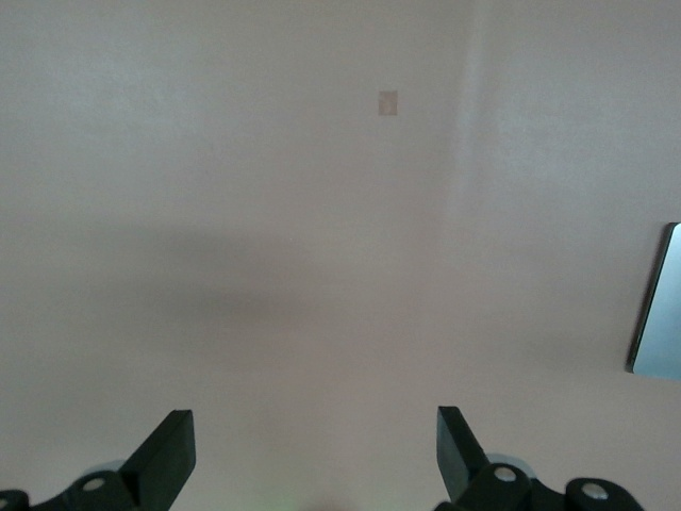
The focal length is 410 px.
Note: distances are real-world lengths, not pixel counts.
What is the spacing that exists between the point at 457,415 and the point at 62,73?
0.636m

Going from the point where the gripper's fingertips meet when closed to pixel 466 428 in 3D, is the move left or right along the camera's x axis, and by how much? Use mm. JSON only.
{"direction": "right", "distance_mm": 49}

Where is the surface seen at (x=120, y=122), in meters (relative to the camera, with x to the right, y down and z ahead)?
(-0.294, -0.181, 0.540)

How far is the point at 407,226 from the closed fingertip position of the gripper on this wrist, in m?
0.407

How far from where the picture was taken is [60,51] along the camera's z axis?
526 mm

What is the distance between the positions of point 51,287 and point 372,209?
475 mm

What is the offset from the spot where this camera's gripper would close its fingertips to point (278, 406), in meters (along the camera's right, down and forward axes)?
(-0.086, 0.153, 0.443)

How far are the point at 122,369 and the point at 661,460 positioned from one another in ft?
2.613

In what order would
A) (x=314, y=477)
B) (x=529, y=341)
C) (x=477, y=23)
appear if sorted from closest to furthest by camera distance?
(x=477, y=23) → (x=529, y=341) → (x=314, y=477)

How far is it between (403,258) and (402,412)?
0.750 ft

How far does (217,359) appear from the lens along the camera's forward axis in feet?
1.962

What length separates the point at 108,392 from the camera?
61.9cm

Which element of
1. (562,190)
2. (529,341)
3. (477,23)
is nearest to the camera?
(477,23)

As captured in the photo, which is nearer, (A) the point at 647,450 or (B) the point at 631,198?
(B) the point at 631,198

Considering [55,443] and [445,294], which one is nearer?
[445,294]

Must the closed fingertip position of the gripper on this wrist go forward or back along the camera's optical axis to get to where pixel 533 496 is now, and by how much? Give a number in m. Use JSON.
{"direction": "back", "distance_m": 0.066}

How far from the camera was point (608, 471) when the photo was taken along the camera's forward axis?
1.963 ft

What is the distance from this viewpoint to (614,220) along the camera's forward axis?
0.529 m

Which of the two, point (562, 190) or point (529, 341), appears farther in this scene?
point (529, 341)

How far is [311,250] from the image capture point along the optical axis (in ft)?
1.834

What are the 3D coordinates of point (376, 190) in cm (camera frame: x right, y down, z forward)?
(4.2, -9.1, 53.8)

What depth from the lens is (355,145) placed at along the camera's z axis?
0.529 m

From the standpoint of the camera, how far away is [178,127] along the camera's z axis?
0.536m

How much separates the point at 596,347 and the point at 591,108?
0.317m

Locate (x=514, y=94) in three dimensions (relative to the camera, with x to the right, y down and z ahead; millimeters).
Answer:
(211, -205, 506)

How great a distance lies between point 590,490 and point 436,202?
0.464 m

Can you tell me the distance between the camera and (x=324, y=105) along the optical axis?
0.522 m
